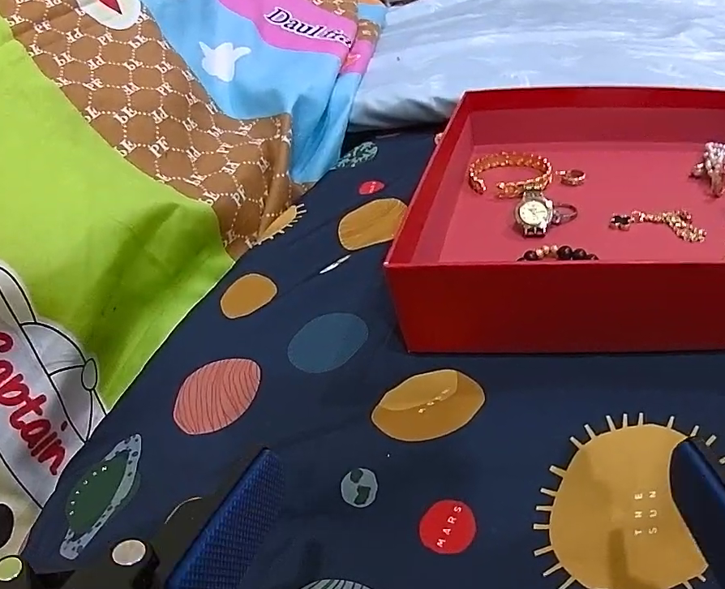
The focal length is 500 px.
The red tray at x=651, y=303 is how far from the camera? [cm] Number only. 16.7
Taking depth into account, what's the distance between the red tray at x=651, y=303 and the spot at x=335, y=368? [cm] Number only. 14.2
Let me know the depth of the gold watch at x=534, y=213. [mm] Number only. 272
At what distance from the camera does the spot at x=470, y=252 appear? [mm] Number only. 274
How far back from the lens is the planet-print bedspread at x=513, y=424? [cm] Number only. 17.7
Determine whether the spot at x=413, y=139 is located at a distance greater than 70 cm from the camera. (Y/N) N.
